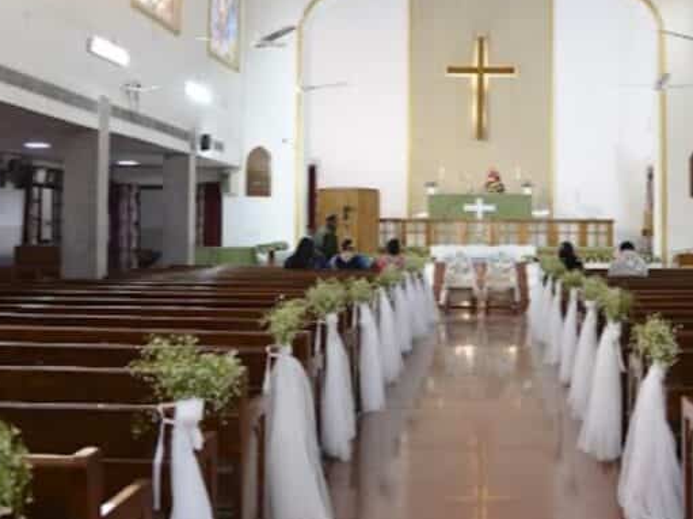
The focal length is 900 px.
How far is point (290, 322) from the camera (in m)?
4.141
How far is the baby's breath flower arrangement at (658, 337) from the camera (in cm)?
402.0
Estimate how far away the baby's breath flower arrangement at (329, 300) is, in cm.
543.8
